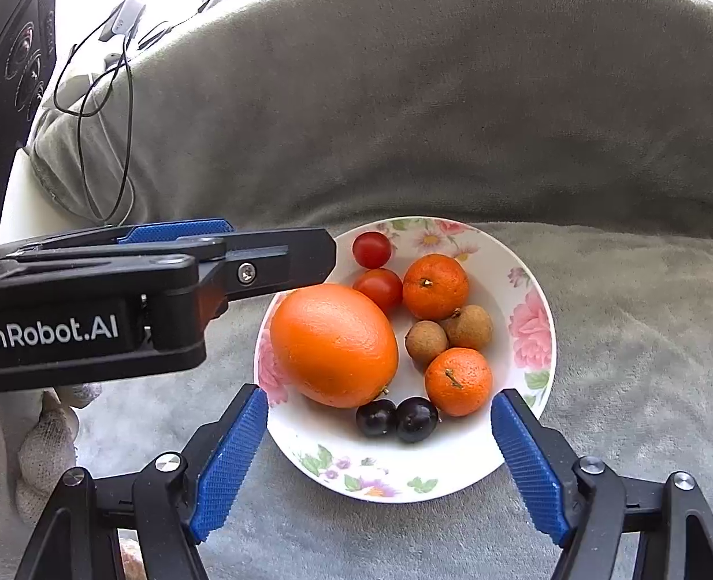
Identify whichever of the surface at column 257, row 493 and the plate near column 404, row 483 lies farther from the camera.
It's the surface at column 257, row 493.
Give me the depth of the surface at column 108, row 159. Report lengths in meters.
It's 0.321 meters away.
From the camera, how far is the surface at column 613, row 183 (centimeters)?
20.8 centimeters.
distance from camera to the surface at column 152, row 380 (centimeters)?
It's roughly 27.7 centimeters from the lens.
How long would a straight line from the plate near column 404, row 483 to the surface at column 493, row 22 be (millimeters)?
Just about 257 millimeters.
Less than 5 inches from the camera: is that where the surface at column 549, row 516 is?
yes
